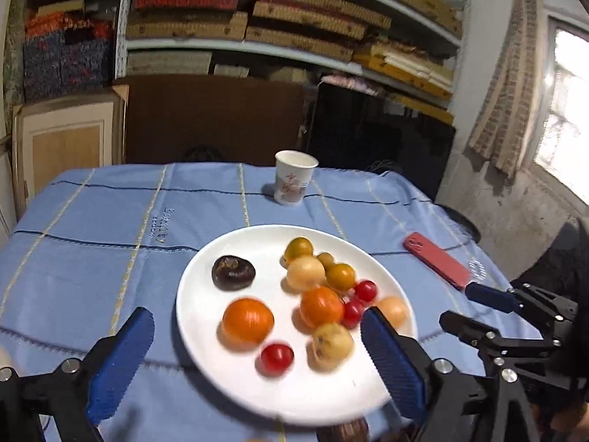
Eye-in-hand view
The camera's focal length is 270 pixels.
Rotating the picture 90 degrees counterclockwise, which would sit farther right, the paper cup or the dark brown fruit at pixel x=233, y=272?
The dark brown fruit
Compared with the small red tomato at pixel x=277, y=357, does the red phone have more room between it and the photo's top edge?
No
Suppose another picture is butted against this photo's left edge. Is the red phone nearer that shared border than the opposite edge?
No
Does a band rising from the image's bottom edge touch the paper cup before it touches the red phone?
No
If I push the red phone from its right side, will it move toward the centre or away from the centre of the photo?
Toward the centre
